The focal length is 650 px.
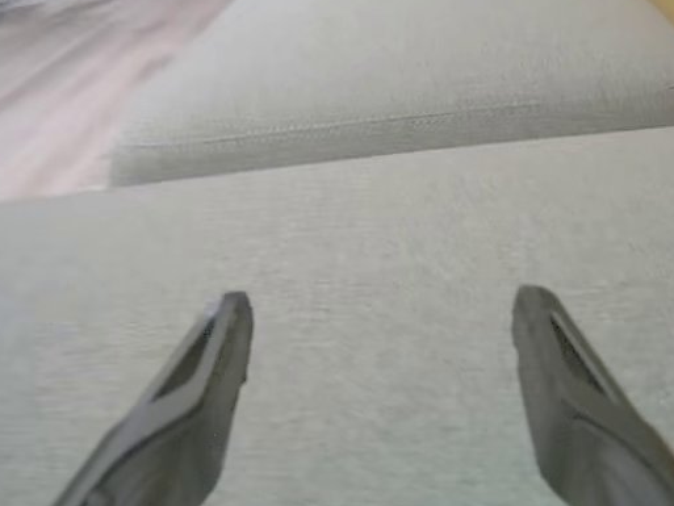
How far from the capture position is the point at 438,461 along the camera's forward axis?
7.36 inches

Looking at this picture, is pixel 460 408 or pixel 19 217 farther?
pixel 19 217

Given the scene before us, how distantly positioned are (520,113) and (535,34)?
4.00 inches

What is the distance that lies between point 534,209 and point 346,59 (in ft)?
1.15

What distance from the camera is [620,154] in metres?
0.33

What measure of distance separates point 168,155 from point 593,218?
0.40m

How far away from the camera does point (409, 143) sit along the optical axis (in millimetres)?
536

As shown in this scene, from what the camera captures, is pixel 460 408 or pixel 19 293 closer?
pixel 460 408

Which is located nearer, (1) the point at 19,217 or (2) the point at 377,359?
(2) the point at 377,359

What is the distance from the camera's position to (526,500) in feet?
0.57

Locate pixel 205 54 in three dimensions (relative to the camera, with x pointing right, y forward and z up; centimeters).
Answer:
(-13.7, 68.8, 20.8)

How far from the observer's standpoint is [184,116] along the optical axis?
589 millimetres

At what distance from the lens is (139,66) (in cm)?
202.9

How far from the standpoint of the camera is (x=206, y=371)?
0.303 ft

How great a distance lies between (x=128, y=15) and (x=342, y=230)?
8.896 feet

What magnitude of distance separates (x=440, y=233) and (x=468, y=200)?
0.115 ft

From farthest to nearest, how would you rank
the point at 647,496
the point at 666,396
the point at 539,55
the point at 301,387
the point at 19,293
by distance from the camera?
the point at 539,55, the point at 19,293, the point at 301,387, the point at 666,396, the point at 647,496

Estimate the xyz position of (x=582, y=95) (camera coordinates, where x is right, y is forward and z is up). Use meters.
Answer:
(0.197, 0.510, 0.127)

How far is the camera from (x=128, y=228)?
347 millimetres

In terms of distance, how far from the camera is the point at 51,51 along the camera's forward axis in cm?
239.1

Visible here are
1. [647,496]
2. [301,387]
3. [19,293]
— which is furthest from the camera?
[19,293]

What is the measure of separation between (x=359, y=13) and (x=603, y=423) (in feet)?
2.15

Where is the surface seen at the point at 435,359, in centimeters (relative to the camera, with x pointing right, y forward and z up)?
(3.4, 22.1, -3.7)
